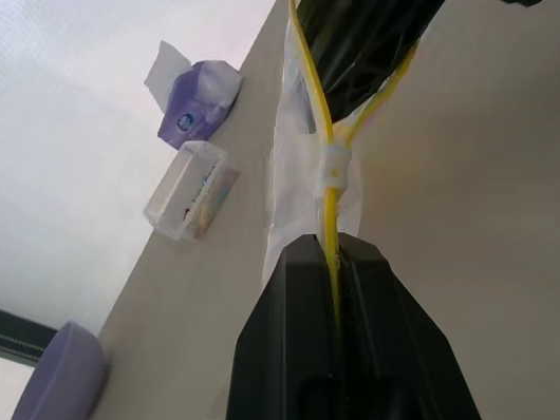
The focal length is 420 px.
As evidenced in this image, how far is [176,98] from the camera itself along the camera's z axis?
0.606 meters

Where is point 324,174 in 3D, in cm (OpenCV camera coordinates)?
(1.0, -0.8, 9.4)

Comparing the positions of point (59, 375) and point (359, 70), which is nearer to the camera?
point (359, 70)

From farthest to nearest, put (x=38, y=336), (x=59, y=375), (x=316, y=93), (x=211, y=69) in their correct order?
(x=38, y=336)
(x=211, y=69)
(x=59, y=375)
(x=316, y=93)

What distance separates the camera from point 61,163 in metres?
0.755

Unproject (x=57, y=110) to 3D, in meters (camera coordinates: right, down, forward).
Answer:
(-0.397, -0.179, 0.740)

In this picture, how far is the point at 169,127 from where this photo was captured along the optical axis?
0.625 m

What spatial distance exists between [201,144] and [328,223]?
396mm

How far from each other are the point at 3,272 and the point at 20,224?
0.092 meters

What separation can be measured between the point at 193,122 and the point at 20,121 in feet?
1.125

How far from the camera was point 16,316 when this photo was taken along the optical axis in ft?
2.456

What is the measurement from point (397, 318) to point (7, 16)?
85.3cm

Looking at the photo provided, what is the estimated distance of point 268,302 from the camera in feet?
0.231

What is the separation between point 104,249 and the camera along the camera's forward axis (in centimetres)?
80.5

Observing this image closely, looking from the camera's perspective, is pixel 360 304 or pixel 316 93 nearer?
pixel 360 304

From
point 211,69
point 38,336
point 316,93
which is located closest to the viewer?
point 316,93

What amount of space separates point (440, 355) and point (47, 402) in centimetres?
44.6

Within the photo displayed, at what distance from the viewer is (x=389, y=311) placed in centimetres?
6.7

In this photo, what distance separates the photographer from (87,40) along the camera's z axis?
74.7 centimetres

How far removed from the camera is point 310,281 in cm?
7.2

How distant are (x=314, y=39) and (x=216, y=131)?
0.506 m

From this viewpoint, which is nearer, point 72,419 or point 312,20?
point 312,20

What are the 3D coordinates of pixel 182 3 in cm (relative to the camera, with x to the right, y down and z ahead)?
(-19.3, -40.8, 81.7)
